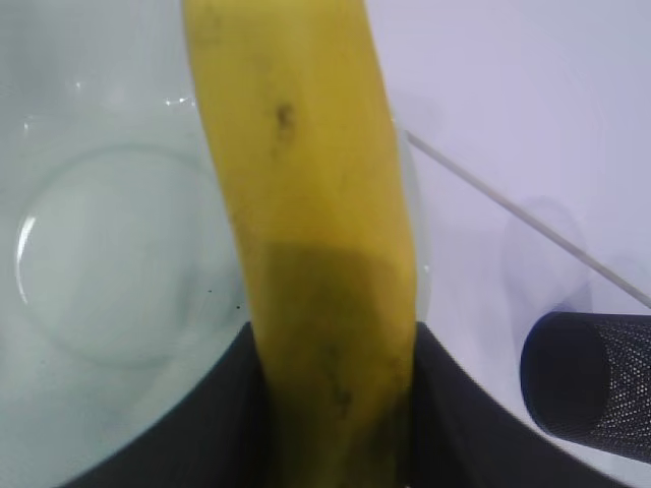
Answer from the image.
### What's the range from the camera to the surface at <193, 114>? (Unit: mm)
The range from the camera to the surface at <193, 114> is 216 millimetres.

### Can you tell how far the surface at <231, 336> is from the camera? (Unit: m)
In this image, the depth of the surface at <231, 336> is roughly 0.222 metres.

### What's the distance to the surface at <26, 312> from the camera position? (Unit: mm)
The surface at <26, 312> lies at roughly 185 millimetres from the camera.

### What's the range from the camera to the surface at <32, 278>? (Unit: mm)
The surface at <32, 278> sits 187 millimetres from the camera.

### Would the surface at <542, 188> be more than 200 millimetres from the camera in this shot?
yes

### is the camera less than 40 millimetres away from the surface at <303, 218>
no

